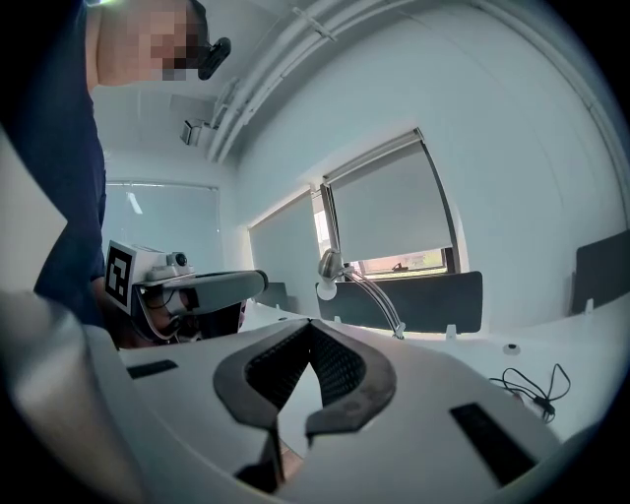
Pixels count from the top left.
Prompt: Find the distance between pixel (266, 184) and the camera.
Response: 1.363 metres

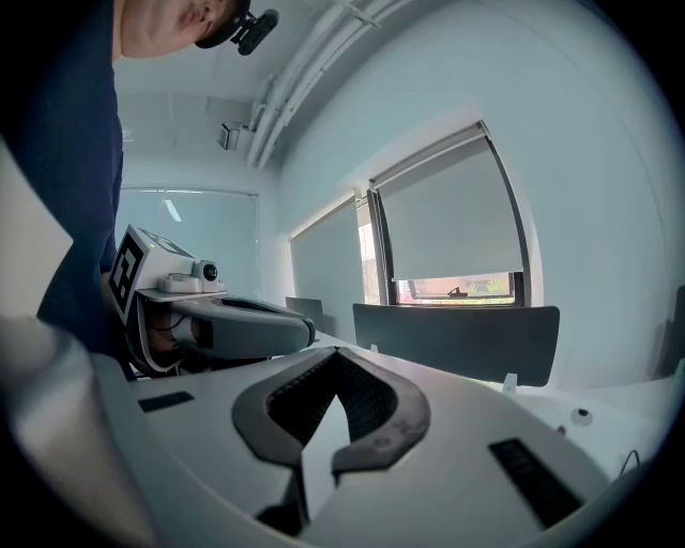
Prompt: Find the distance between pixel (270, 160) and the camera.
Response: 1.910 metres

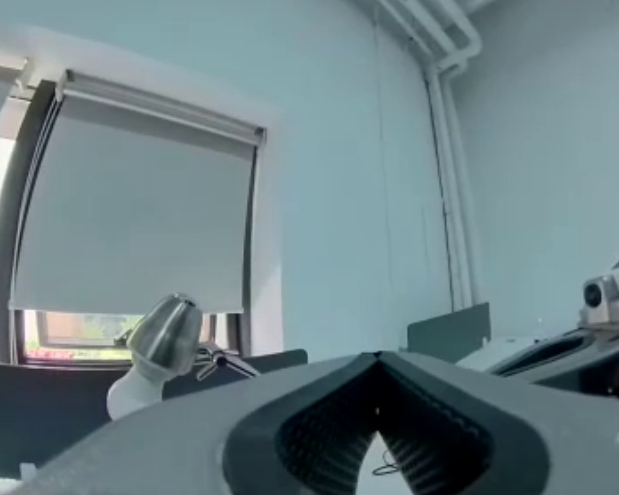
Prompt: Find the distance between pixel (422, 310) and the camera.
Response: 1.213 metres

